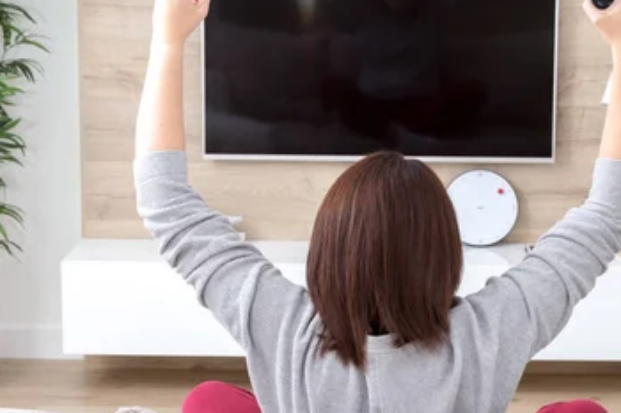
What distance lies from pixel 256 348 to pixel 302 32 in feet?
9.07

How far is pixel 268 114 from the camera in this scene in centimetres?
458

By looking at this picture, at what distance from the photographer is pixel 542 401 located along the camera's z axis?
4.43m

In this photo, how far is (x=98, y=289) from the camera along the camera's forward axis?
4440mm

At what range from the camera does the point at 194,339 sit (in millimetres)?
4437

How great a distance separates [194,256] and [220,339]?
2557 mm

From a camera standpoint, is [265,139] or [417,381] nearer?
[417,381]

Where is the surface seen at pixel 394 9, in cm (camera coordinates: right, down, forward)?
(29, -67, 449)

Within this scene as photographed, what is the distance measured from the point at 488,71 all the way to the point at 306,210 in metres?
0.80

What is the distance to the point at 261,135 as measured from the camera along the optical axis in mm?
4602

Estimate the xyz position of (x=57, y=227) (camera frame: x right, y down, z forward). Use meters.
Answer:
(-0.90, 0.08, 4.80)

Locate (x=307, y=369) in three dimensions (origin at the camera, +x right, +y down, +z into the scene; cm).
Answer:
(0, 22, 183)

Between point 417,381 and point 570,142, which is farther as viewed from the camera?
point 570,142

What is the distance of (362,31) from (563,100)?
28.9 inches

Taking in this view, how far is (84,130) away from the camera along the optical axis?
4692mm

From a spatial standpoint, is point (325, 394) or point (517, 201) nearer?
point (325, 394)

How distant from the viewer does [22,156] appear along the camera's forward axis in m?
4.75

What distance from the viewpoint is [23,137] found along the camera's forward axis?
15.5 feet

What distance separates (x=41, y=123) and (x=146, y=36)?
487 mm

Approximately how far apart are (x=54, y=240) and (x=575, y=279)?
3222mm

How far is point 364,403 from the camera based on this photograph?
182 centimetres
